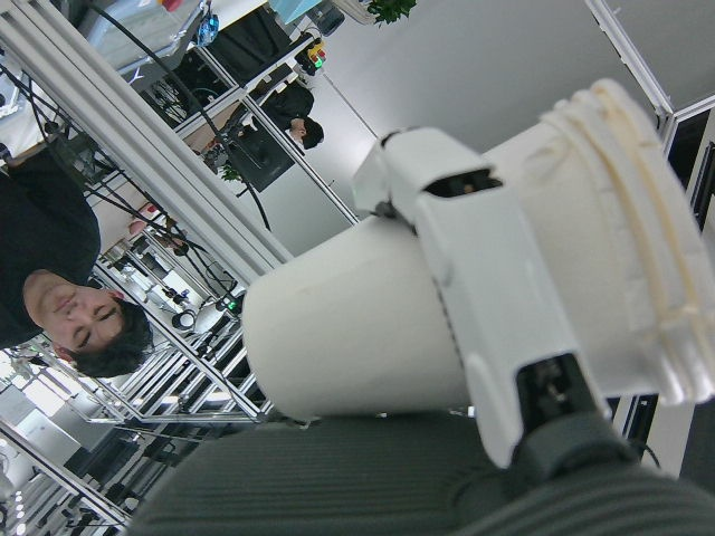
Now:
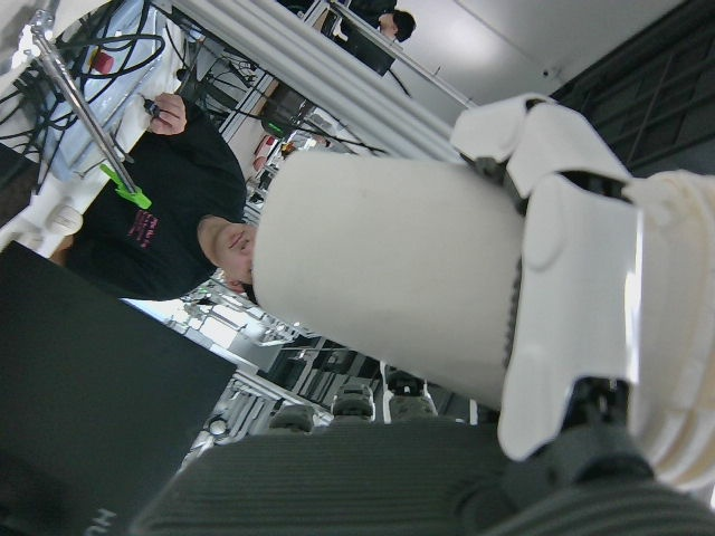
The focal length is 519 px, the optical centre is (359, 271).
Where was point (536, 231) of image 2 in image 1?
moved
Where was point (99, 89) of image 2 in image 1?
out of view
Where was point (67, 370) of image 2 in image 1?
out of view
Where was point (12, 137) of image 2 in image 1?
out of view
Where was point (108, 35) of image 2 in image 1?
out of view
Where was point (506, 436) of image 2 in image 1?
on the gripper
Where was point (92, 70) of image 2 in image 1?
out of view
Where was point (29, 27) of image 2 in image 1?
out of view
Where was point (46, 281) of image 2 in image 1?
out of view
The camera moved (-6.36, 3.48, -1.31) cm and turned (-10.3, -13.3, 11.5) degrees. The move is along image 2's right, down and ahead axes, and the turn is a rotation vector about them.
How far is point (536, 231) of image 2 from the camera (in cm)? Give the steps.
Match in image 1: it moved, so can't triangulate
Estimated depth: about 9.1 cm
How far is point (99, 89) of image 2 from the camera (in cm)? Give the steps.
Match in image 1: out of view, so can't triangulate
Estimated depth: about 83.1 cm
